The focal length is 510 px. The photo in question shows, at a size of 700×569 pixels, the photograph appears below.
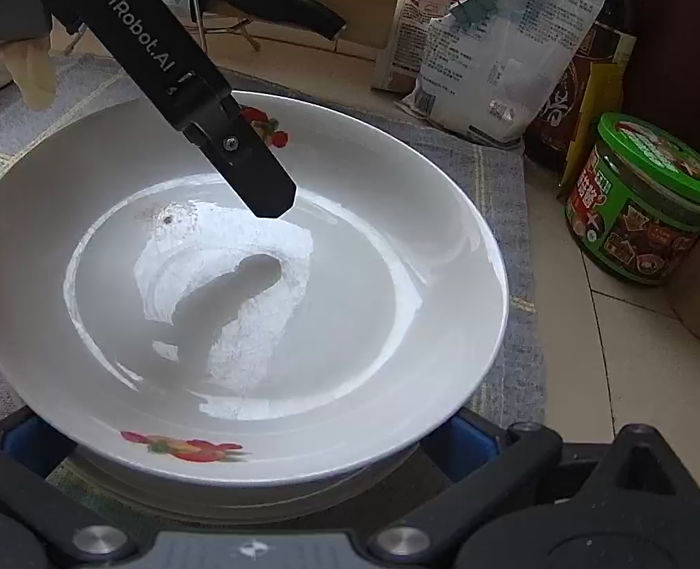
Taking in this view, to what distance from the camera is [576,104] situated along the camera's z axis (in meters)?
0.352

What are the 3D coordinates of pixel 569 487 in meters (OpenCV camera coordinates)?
(0.043, 0.038, 0.088)

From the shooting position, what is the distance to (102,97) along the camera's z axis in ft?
1.120

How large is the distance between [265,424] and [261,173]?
75 millimetres

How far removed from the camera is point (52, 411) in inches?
3.65

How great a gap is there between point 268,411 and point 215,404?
0.015 m

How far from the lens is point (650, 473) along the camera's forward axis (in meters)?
0.077

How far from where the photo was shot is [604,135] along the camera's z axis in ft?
0.970

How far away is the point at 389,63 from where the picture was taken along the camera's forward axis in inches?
16.11

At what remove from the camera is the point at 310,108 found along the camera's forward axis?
20.5 centimetres

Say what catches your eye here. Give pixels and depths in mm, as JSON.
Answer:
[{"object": "green-lidded jar", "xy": [645, 199], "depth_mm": 277}, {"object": "white plate", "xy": [341, 351], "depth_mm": 158}]

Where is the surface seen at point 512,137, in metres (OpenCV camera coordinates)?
(0.126, -0.108, 0.365)

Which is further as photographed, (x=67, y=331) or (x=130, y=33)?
(x=67, y=331)

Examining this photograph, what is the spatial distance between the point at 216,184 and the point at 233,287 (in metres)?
0.049

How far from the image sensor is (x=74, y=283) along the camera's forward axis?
0.148 meters

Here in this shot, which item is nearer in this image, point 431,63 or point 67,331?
point 67,331

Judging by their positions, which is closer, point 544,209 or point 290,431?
point 290,431

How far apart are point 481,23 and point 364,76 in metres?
0.135
